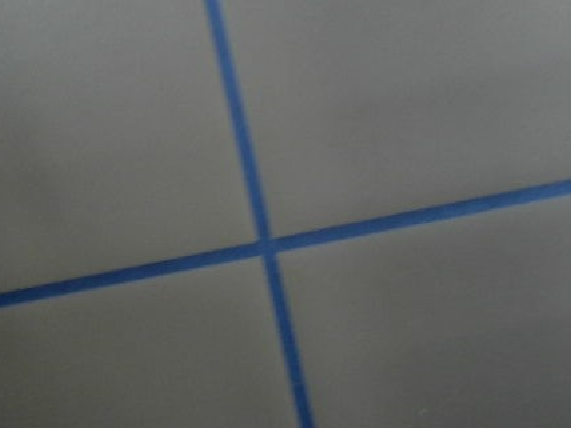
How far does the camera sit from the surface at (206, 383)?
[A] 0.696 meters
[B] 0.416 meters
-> [B] 0.416 meters
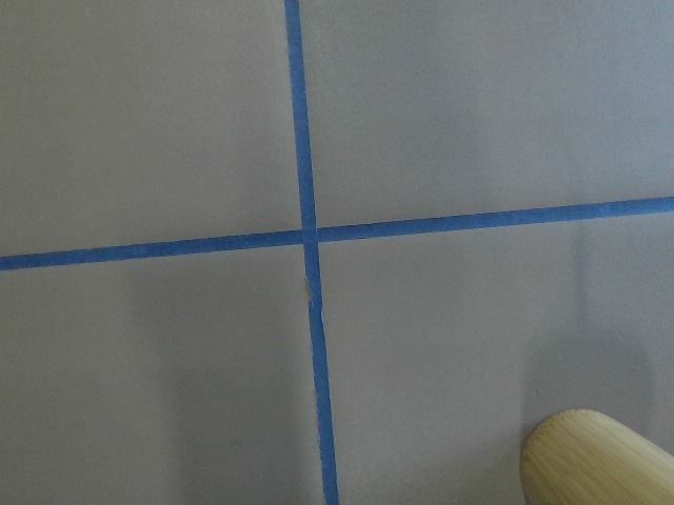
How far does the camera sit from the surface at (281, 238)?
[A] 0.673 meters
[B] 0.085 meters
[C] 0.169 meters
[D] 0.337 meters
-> [D] 0.337 meters
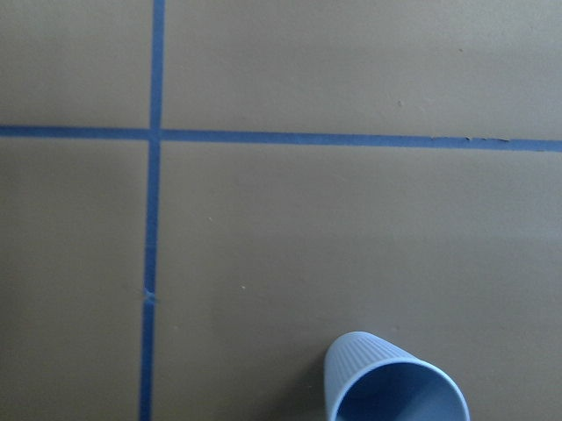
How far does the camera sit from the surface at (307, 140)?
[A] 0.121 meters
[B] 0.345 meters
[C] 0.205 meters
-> [B] 0.345 meters
